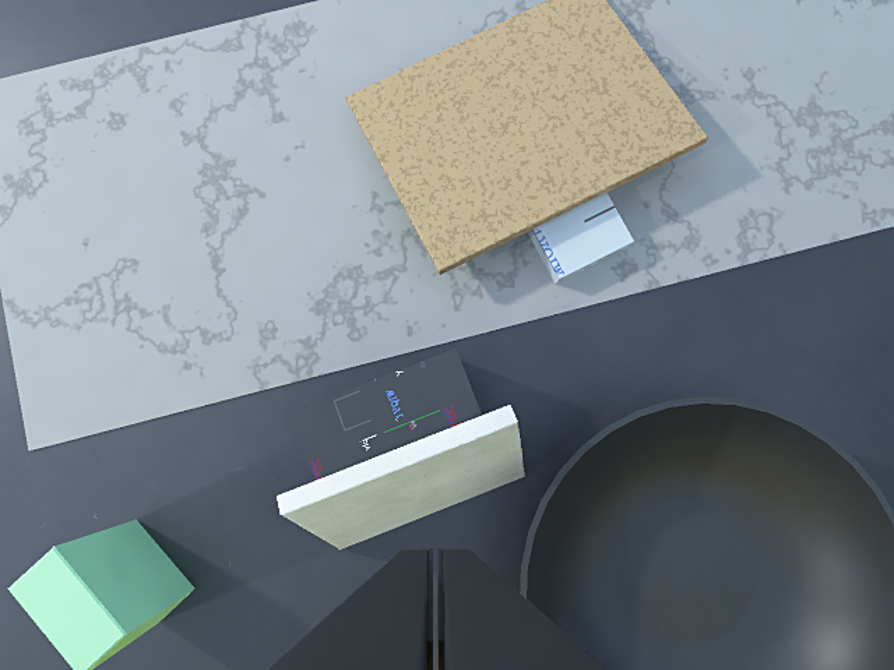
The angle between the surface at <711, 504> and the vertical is 86 degrees.
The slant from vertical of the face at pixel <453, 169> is 80 degrees.
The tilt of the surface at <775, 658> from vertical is 59 degrees.
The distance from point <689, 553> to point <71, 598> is 0.278 m.
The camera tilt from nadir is 7 degrees.
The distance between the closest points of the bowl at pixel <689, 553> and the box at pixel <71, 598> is 0.159 m.
